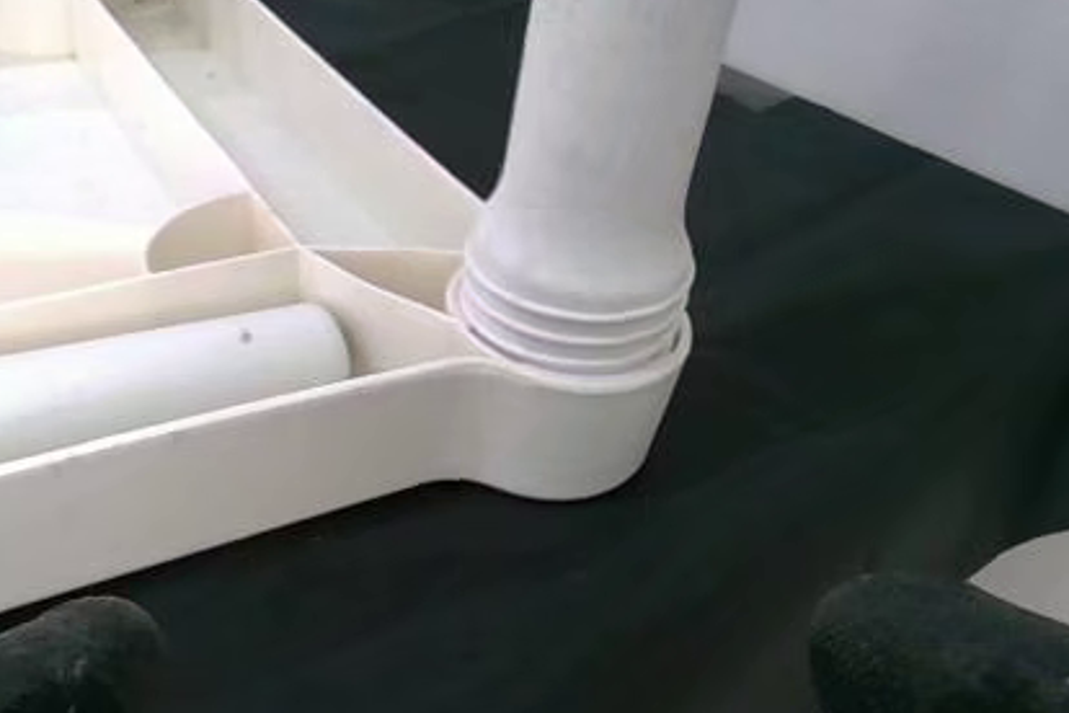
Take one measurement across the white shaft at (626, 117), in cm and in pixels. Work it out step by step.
Actual span ≈ 3.6 cm
Edge pixels: (518, 94), (700, 133)
Apparent span = √((700 - 518)² + (133 - 94)²) = 186 px
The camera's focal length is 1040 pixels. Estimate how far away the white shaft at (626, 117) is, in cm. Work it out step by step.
Depth = focal length · actual span / apparent span = 1040 · 3.6 / 186 = 20.1 cm
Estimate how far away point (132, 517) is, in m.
0.195
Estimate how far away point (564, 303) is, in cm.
20.2
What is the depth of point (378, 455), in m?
0.216
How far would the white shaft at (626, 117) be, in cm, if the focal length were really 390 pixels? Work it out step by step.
Depth = focal length · actual span / apparent span = 390 · 3.6 / 186 = 7.5 cm
